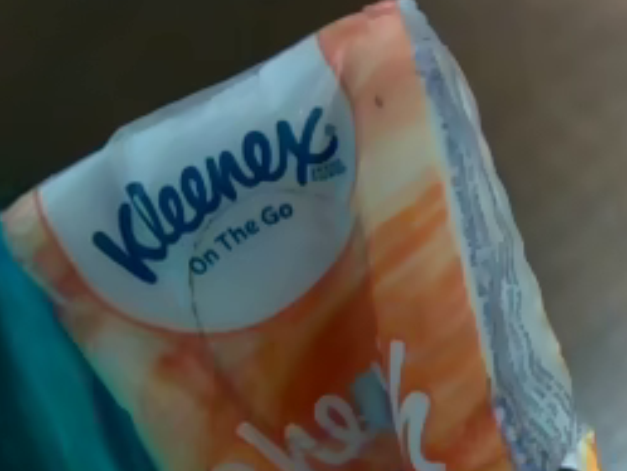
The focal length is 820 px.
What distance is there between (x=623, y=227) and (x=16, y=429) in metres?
0.077

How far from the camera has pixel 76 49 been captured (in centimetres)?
11.6

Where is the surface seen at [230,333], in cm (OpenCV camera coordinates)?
(-0.9, 1.1, 9.4)

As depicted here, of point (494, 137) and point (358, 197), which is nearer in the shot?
point (358, 197)

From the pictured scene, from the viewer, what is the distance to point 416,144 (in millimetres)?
81

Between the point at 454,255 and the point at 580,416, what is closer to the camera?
the point at 454,255

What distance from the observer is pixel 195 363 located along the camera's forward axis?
3.76 inches

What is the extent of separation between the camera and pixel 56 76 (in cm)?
11.7

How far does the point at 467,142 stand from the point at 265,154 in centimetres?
2.1

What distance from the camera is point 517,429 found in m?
0.077

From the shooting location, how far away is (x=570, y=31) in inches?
4.15

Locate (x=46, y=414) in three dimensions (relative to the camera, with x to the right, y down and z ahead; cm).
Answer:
(-2.9, 2.0, 9.6)

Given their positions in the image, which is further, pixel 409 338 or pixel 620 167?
pixel 620 167

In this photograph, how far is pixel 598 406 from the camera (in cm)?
10.8

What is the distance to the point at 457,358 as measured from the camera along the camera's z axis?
76 millimetres

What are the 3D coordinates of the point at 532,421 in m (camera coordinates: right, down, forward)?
(0.023, 0.019, 0.082)

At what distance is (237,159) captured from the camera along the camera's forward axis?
9.0 centimetres

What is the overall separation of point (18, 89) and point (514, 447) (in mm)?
82

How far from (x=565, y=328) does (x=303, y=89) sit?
5.0 cm
